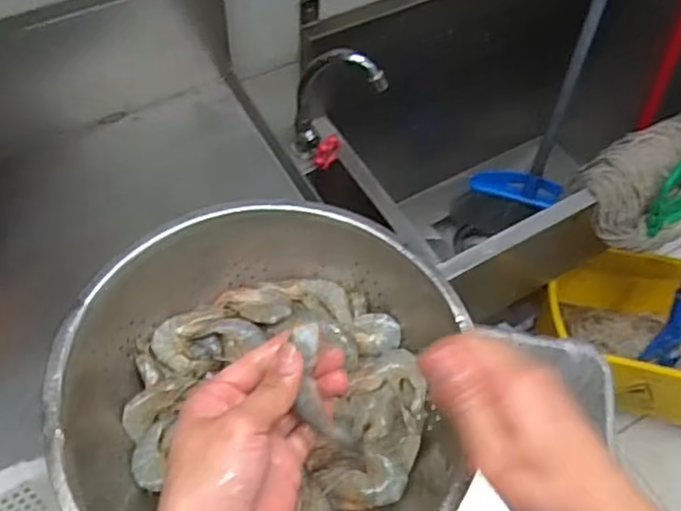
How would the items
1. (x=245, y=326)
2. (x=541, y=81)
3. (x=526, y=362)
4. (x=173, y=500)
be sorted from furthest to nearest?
1. (x=541, y=81)
2. (x=245, y=326)
3. (x=526, y=362)
4. (x=173, y=500)

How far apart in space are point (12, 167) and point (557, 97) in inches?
33.48

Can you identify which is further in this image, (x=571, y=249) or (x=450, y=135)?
(x=571, y=249)

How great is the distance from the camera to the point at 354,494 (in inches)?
21.34

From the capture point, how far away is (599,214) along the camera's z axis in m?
0.98

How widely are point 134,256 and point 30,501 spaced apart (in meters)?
0.22

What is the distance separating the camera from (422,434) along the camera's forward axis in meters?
0.55

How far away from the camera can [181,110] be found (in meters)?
0.83

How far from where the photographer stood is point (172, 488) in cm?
34.8

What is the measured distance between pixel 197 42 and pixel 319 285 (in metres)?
0.39

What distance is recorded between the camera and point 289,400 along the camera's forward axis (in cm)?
39.4

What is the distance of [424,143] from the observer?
1.14 metres

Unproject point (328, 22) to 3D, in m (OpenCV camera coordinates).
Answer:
(-0.016, -0.320, 0.909)

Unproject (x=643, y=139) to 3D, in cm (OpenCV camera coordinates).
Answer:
(46.4, -17.7, 101.4)

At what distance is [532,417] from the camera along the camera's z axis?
37.5 centimetres

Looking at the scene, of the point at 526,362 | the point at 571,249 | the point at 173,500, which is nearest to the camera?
the point at 173,500

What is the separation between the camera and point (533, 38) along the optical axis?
1065mm

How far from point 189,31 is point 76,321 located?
1.473ft

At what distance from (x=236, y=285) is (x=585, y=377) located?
68.1cm

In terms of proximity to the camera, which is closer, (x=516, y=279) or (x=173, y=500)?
(x=173, y=500)

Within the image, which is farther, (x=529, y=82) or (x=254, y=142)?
(x=529, y=82)

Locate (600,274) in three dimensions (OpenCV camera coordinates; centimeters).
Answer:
(57.2, 4.1, 145.7)

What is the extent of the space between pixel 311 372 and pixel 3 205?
1.722 ft
